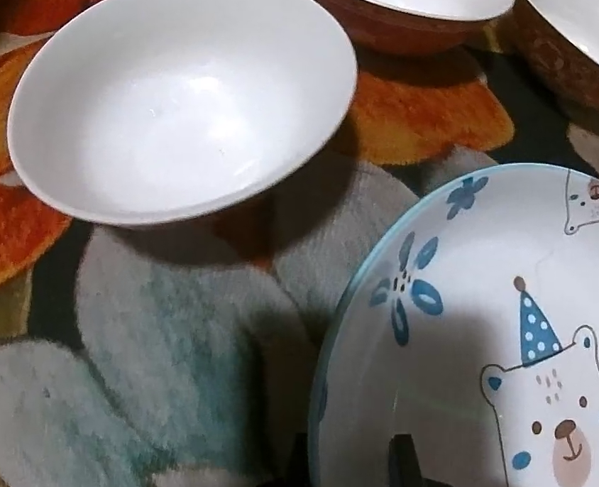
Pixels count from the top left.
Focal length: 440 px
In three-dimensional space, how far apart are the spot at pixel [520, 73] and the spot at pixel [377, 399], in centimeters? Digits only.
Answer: 20.7
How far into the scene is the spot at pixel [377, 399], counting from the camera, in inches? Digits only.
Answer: 4.8
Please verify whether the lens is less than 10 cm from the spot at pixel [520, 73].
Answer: No.
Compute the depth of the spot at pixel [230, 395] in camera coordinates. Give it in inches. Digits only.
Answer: 5.2
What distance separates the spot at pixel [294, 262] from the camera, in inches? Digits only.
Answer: 6.0
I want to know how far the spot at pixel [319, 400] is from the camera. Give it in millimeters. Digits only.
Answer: 96
